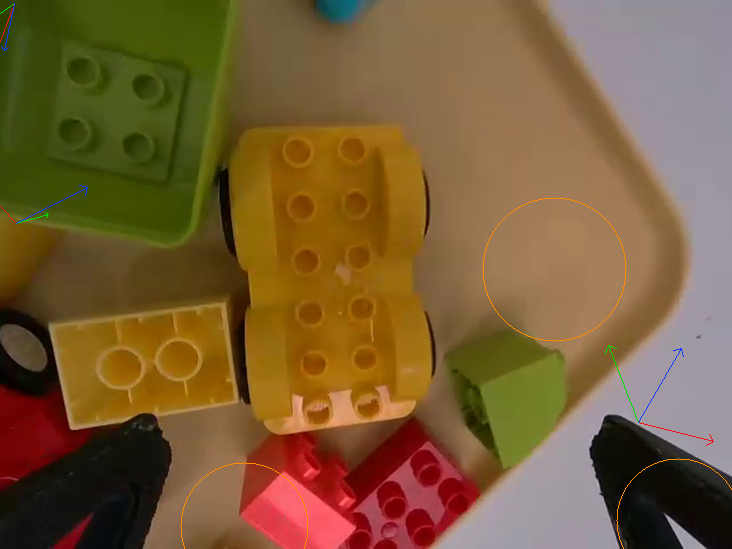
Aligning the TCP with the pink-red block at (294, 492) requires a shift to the left.
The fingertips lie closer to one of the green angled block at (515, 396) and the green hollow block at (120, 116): the green angled block.
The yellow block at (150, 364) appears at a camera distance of 134 mm.
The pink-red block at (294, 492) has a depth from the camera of 136 mm.
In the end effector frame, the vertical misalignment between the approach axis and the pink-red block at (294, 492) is 46 mm down.
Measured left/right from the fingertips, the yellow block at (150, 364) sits 69 mm to the left.
